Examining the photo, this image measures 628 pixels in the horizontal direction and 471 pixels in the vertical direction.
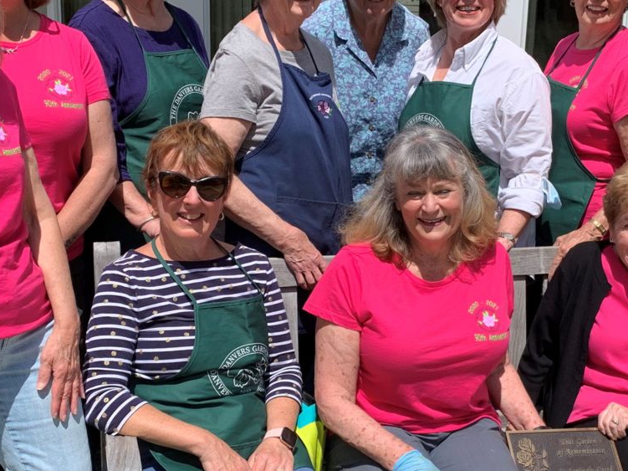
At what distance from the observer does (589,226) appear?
3140mm

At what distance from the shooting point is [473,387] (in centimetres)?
277

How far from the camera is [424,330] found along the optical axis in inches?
106

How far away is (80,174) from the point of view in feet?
9.23

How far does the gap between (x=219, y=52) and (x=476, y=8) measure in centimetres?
88

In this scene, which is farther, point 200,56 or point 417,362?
point 200,56

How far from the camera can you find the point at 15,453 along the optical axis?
2460mm

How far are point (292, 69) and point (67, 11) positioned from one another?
19.9 feet

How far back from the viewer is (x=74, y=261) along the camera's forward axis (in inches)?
116

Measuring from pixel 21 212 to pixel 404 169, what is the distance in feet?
3.39

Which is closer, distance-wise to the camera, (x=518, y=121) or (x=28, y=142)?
(x=28, y=142)

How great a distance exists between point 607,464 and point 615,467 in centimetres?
2

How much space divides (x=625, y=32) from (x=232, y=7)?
5.65m

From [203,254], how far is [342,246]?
57 centimetres

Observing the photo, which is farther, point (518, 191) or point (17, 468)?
point (518, 191)

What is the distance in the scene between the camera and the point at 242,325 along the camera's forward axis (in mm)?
2633

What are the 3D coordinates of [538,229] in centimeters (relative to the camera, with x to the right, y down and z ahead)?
(86, -2, 359)

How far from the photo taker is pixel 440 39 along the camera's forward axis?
3.38 metres

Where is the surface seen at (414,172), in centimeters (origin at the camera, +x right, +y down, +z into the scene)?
(29, -18, 268)

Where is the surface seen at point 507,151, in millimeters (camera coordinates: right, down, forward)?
(651, -283, 3159)

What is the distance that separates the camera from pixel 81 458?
8.29 ft
